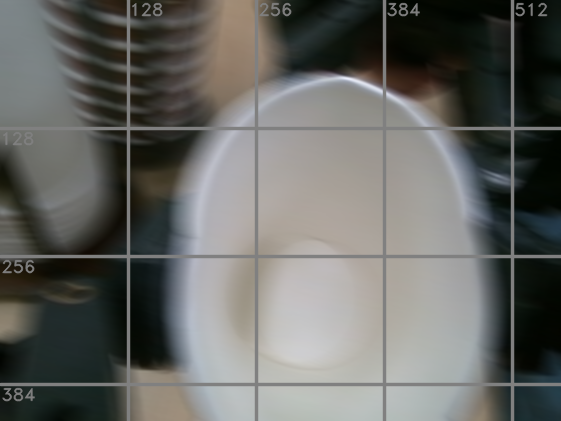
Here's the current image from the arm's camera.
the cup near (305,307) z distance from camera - 5.2 inches
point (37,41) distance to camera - 5.3 inches
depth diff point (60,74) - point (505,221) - 2.9 inches
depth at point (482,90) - 5.4 inches
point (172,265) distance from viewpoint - 3.0 inches
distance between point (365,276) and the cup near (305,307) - 0.9 inches
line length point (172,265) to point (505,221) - 2.7 inches
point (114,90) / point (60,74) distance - 2.8 inches
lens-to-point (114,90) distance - 8.7 inches
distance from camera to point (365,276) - 5.1 inches
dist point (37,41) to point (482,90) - 6.3 inches
